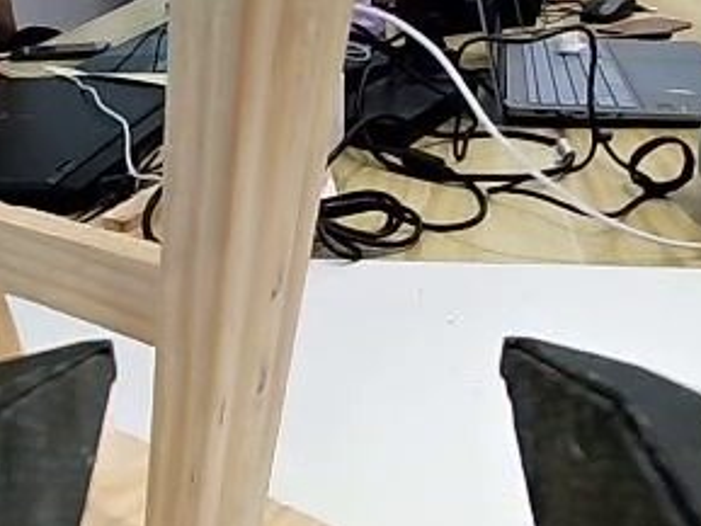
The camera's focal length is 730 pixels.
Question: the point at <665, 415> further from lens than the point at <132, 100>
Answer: No

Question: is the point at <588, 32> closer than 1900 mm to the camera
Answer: Yes

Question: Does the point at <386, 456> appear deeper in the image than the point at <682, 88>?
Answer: No

